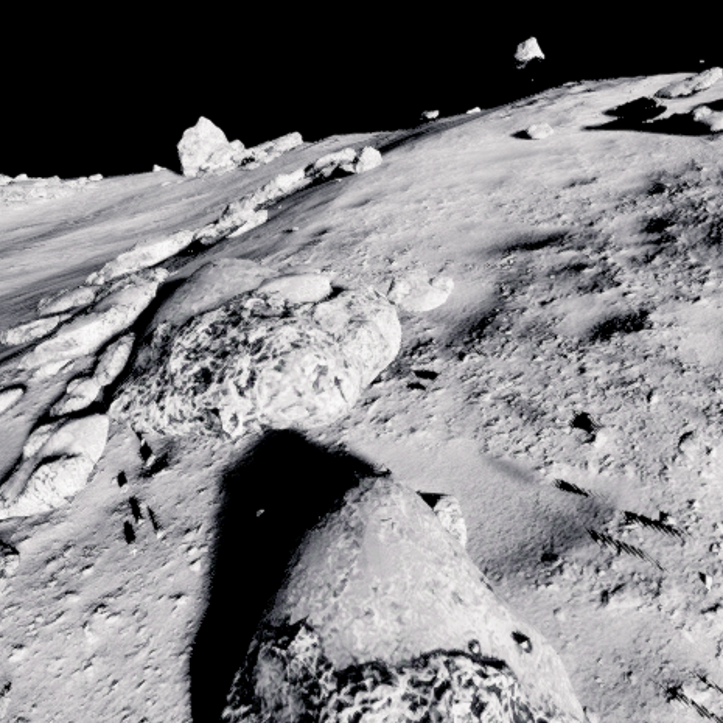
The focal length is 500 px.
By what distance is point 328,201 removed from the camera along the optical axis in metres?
8.83

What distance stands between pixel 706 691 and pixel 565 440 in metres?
1.52

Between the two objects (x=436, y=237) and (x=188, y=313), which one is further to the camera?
(x=436, y=237)

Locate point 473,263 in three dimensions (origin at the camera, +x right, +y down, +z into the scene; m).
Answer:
(1.25, -1.12, 5.77)

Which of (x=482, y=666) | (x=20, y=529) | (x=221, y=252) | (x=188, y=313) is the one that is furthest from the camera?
(x=221, y=252)

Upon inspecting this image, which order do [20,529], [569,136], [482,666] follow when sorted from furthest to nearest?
[569,136] > [20,529] > [482,666]

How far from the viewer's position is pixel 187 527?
10.7 ft

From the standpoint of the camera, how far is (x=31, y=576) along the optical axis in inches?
122

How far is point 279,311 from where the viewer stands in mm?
3787

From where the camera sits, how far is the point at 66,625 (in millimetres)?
2717

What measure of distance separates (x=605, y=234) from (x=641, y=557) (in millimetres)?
4506

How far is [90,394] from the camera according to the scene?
456 centimetres

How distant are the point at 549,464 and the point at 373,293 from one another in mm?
1802

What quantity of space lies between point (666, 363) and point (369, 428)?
2.25 m

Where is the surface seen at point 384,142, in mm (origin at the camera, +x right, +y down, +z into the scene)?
(827, -8444, 19354)

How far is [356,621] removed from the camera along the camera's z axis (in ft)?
6.86

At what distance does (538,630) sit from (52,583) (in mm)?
2852

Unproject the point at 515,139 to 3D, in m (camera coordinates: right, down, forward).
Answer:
(3.18, -4.67, 10.74)

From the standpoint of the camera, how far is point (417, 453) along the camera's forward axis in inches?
137

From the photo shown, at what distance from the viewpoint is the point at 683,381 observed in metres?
3.64

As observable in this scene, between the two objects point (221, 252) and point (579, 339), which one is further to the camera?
point (221, 252)

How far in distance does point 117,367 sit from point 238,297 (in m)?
1.54

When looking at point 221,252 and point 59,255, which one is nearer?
point 221,252
